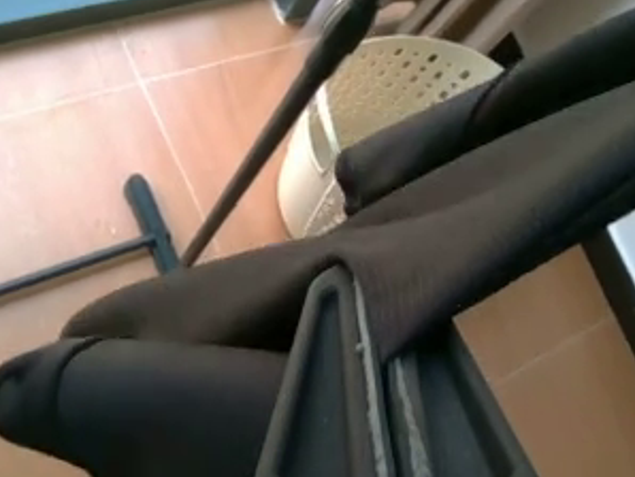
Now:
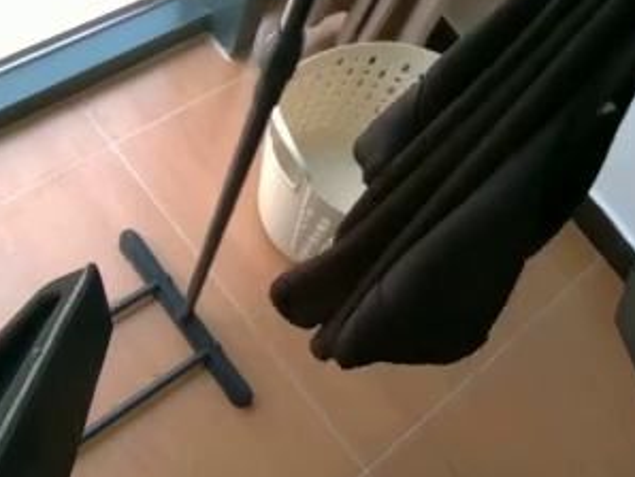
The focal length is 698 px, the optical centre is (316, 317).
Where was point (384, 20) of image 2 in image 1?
[454, 18]
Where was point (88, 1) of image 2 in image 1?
out of view
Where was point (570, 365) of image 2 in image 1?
[556, 418]
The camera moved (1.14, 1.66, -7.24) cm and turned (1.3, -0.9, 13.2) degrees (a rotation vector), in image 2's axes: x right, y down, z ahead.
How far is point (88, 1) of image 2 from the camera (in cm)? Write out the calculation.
Match in image 1: out of view, so can't triangulate
Estimated depth ≈ 142.2 cm
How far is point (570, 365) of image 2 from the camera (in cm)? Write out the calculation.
Match in image 1: (556, 418)
Lens distortion: small
With the camera's turn undone = (556, 418) rotated by (-1.3, 0.9, -13.2) degrees = (588, 375)
Parallax in x = 588 − 570 = 18 px
Pixels from centre = 588 − 316 = 272 px
Depth = (focal length × move right − pixels from centre × move ahead) / parallax = (698 × 1.14 − 272 × (-7.24)) / 18 = (795.72 − (-1969.28)) / 18 = 2765 / 18 = 153.6 cm
